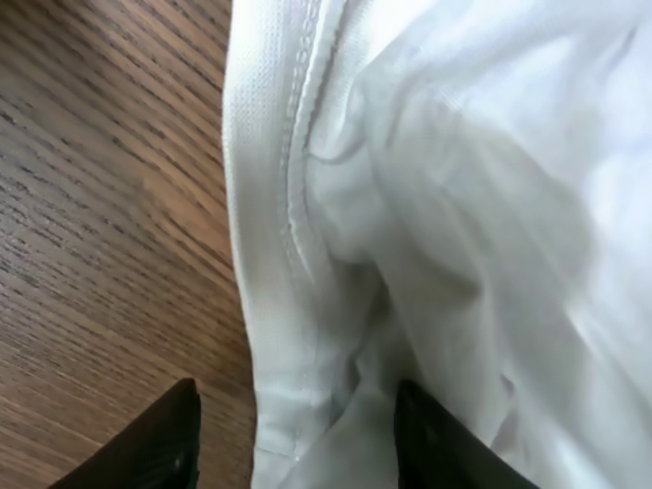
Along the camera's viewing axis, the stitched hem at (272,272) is 9.6 centimeters out.
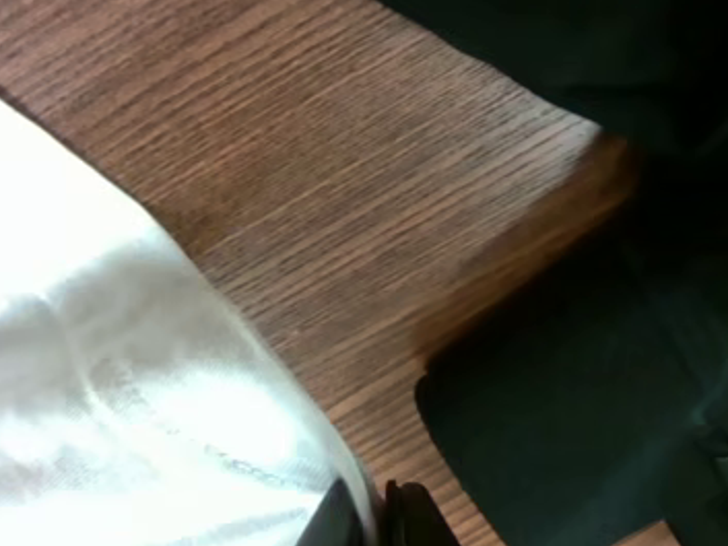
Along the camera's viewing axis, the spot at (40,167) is 11.9 centimeters out.
